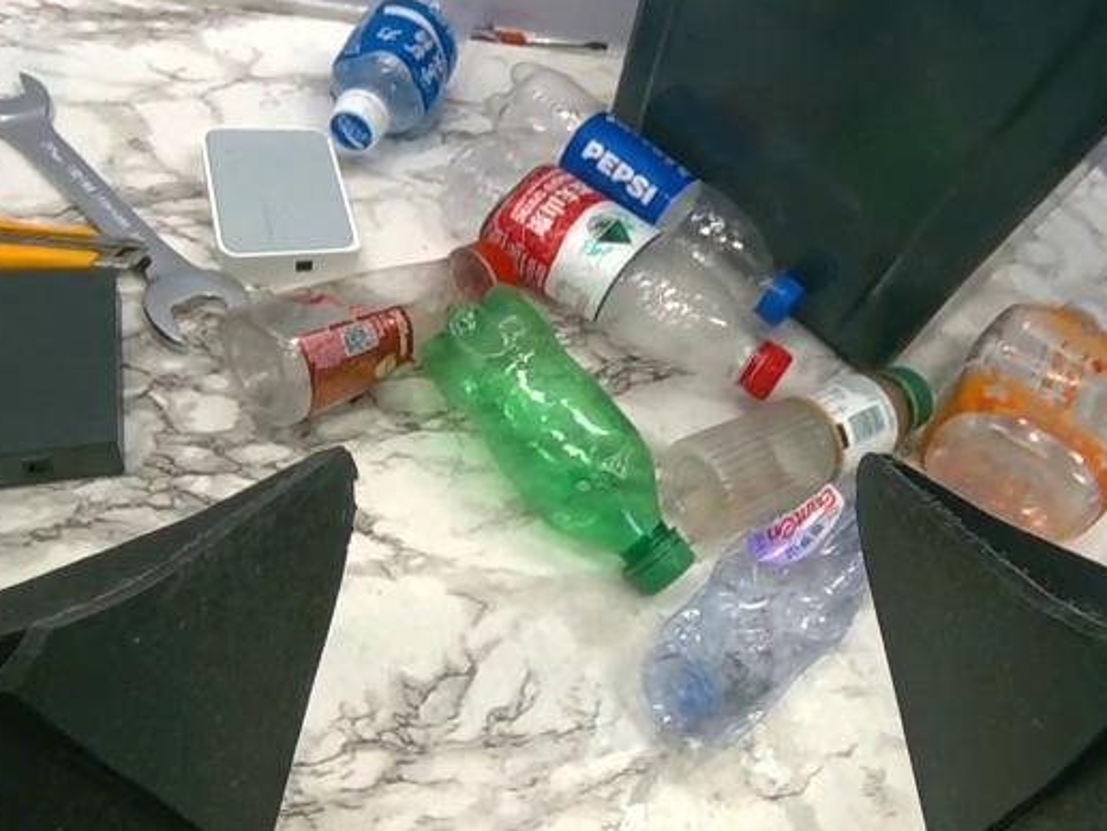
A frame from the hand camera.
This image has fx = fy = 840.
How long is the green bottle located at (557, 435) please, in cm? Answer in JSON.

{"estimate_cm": 15.9}

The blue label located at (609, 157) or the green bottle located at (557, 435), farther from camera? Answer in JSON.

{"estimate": "blue label"}

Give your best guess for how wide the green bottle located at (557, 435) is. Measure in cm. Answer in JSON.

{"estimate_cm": 5.8}

